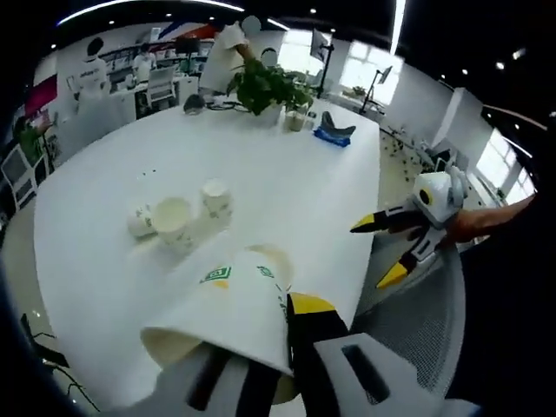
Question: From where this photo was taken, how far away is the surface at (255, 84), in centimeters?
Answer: 61.8 centimeters

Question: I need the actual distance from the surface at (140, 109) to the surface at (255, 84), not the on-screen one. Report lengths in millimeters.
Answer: 2750 millimeters

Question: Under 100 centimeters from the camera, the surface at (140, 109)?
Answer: No

